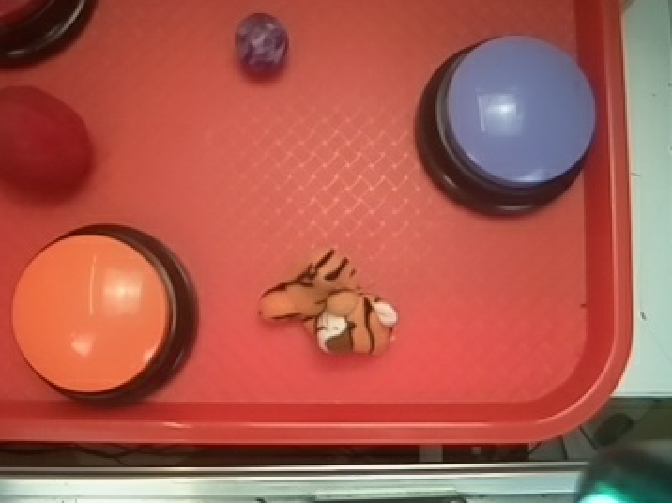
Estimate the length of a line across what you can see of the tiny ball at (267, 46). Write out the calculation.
Actual size ≈ 2.5 cm
Opposite edges: (235, 46), (288, 46)
Size in pixels = 288 - 235 = 53 px
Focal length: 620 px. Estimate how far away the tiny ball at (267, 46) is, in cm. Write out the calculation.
Distance = focal length * actual size / size in pixels = 620 * 2.5 / 53 = 29.2 cm
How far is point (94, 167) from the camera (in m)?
0.307
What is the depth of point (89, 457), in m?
0.301
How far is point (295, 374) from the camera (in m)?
0.304
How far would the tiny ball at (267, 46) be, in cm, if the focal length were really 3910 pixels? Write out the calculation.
Distance = focal length * actual size / size in pixels = 3910 * 2.5 / 53 = 184.4 cm
